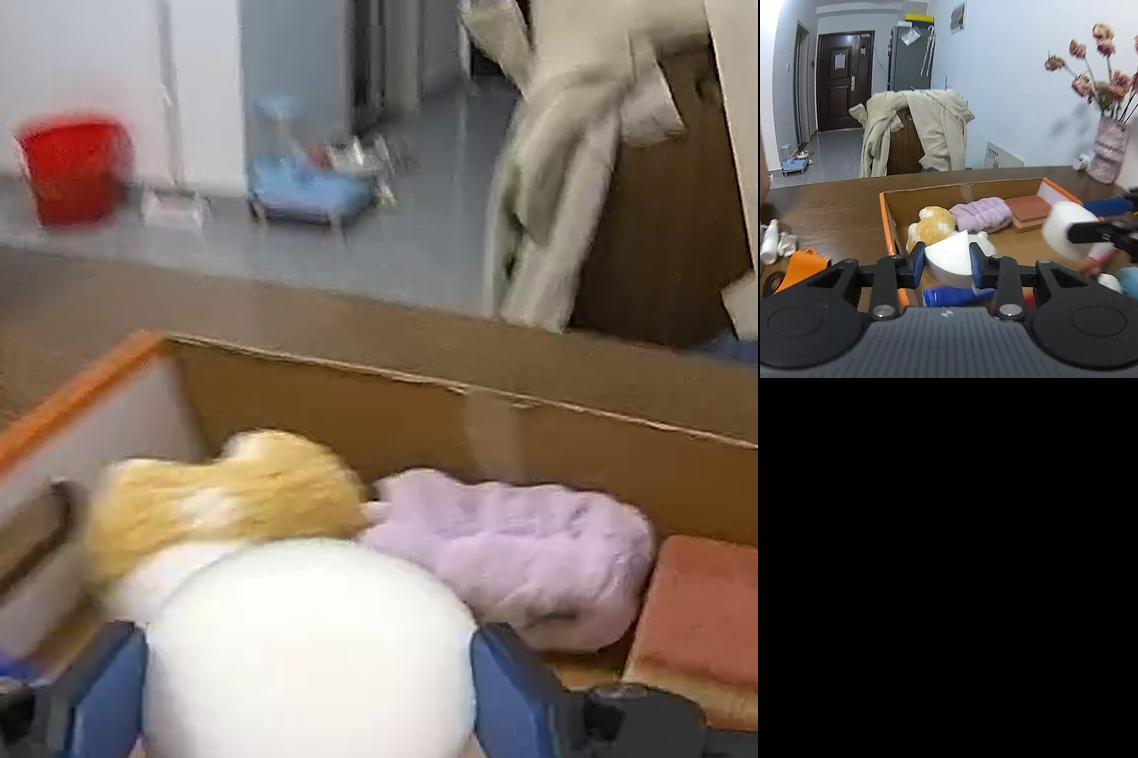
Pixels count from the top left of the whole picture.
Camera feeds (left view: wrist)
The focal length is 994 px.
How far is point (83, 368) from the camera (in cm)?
54.7
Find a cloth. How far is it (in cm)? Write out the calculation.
Pixel: (514, 537)
Endpoints: (364, 537), (645, 584)
Size in pixels = √((645 − 364)² + (584 − 537)²) = 285 px
True size ≈ 10.3 cm
Depth = focal length × true size ÷ size in pixels = 994 × 10.3 ÷ 285 = 35.9 cm
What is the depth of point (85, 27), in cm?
284.4
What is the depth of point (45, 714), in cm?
10.7
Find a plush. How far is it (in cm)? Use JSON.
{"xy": [228, 497], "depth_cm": 34.0}
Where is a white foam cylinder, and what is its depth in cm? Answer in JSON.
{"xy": [308, 724], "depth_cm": 12.9}
